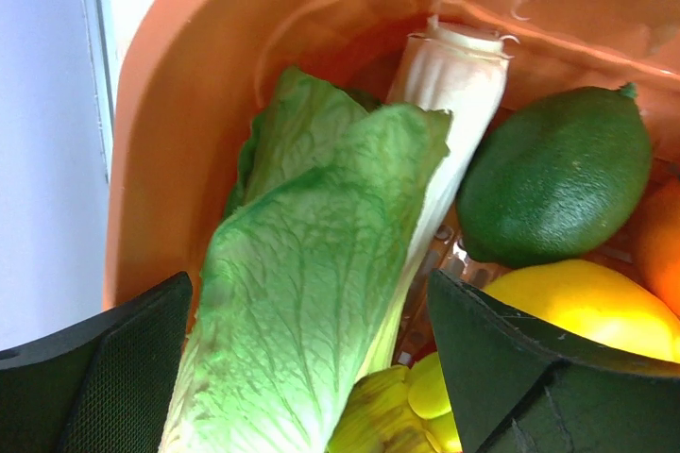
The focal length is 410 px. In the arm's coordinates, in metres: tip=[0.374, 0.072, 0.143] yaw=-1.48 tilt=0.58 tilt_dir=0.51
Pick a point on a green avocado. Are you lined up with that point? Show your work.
Green avocado: at (553, 184)
Going straight down, the gripper lands at: (311, 279)
Error right in the picture ≈ 0.085 m
Error up in the picture ≈ 0.030 m
Picture right, in the arm's axes = (cos(yaw), sin(yaw)) = (cos(-1.48), sin(-1.48)) = (0.091, -0.996)
Picture up, in the arm's axes = (-sin(yaw), cos(yaw)) = (0.996, 0.091)
Move = error right × picture right + error up × picture up = 0.085 × (0.091, -0.996) + 0.030 × (0.996, 0.091) = (0.038, -0.082) m
Target = tip + move = (0.374, 0.072) + (0.038, -0.082) = (0.412, -0.010) m
Distance to move = √(0.038² + (-0.082)²) = 0.090 m
Lined up (within 0.02 m)? 0.090 ≥ 0.02, so no
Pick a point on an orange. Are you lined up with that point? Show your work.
Orange: at (671, 214)
Going straight down, the gripper lands at: (311, 279)
Error right in the picture ≈ 0.131 m
Error up in the picture ≈ 0.019 m
Picture right, in the arm's axes = (cos(yaw), sin(yaw)) = (cos(-1.48), sin(-1.48)) = (0.091, -0.996)
Picture up, in the arm's axes = (-sin(yaw), cos(yaw)) = (0.996, 0.091)
Move = error right × picture right + error up × picture up = 0.131 × (0.091, -0.996) + 0.019 × (0.996, 0.091) = (0.031, -0.129) m
Target = tip + move = (0.374, 0.072) + (0.031, -0.129) = (0.405, -0.057) m
Distance to move = √(0.031² + (-0.129)²) = 0.133 m
Lined up (within 0.02 m)? 0.133 ≥ 0.02, so no
